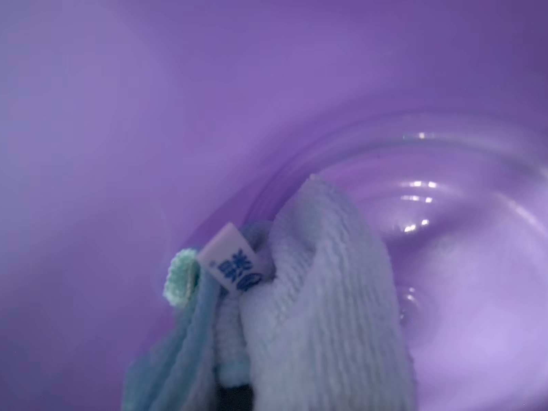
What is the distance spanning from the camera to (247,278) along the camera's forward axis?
0.08 meters

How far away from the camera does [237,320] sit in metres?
0.07

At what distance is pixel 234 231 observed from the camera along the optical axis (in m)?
0.08

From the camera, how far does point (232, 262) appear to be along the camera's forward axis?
7.7 centimetres

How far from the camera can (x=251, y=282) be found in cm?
7.8

